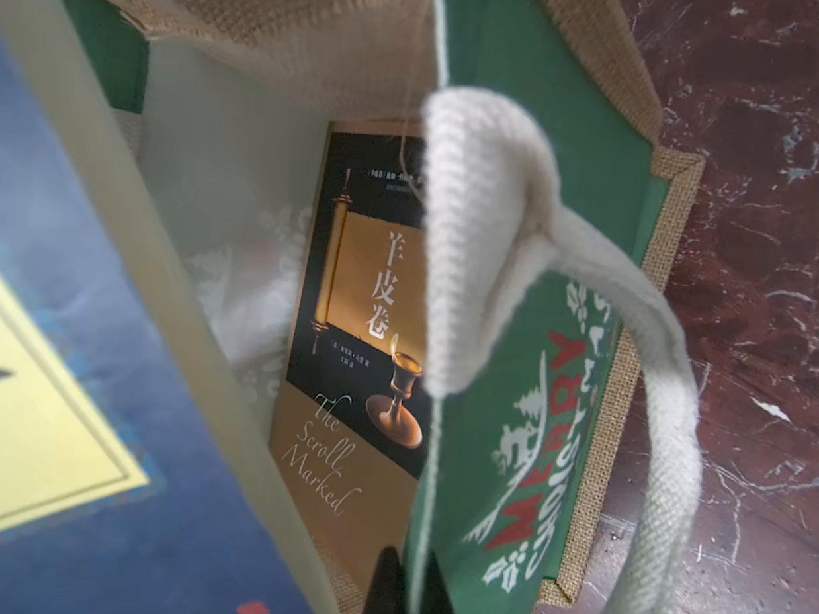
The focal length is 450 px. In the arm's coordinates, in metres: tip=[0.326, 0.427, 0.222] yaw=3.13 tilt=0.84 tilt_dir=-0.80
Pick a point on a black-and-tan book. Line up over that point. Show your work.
Black-and-tan book: pixel (364, 337)
Where the gripper would land: (532, 496)
Gap right in the image ≈ -0.097 m
Gap up in the image ≈ 0.052 m
Image right, in the arm's axes = (cos(yaw), sin(yaw)) = (cos(3.13), sin(3.13)) = (-1.000, 0.012)
Image up, in the arm's axes = (-sin(yaw), cos(yaw)) = (-0.012, -1.000)
Move = gap right × image right + gap up × image up = -0.097 × (-1.000, 0.012) + 0.052 × (-0.012, -1.000) = (0.096, -0.053) m
Goal = tip + move = (0.326, 0.427) + (0.096, -0.053) = (0.422, 0.374) m
Length of the move = √(0.096² + (-0.053)²) = 0.110 m
Lined up to begin with (within 0.02 m)? 0.110 ≥ 0.02, so no
